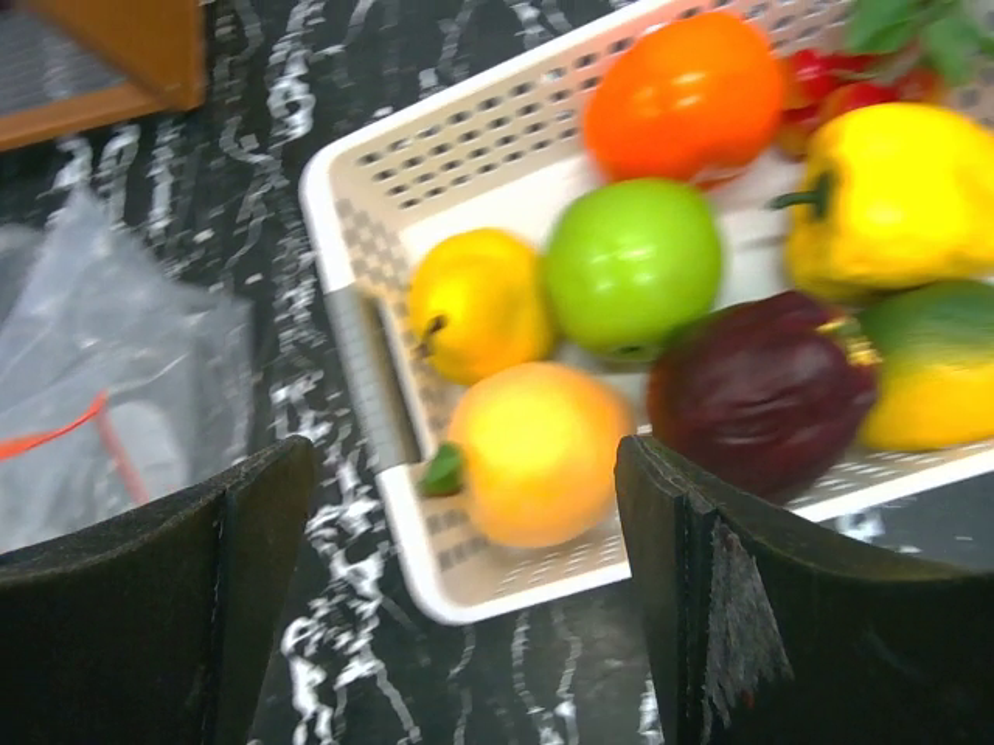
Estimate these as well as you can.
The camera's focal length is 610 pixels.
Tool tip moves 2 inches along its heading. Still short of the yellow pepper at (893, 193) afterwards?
yes
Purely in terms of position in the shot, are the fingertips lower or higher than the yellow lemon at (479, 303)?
lower
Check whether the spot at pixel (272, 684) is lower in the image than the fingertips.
yes
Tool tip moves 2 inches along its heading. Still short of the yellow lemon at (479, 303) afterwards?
yes
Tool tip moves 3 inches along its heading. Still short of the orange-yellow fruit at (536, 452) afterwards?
no
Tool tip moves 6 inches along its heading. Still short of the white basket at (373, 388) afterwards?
no
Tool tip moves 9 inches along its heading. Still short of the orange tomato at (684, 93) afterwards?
no
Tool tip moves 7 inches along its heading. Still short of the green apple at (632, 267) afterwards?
no
